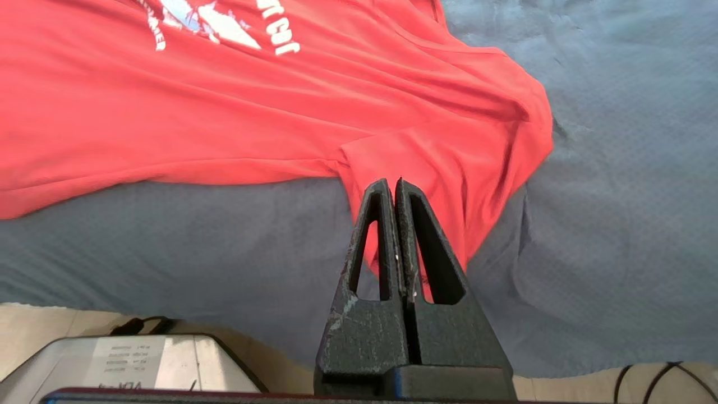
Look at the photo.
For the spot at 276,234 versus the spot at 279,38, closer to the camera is the spot at 276,234.
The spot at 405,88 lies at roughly 33.5cm from the camera.
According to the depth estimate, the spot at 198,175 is 31.0cm from the camera.
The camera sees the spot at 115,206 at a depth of 32.5cm.
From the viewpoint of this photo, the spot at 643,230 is 30.2cm away.
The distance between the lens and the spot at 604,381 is 72.4cm.
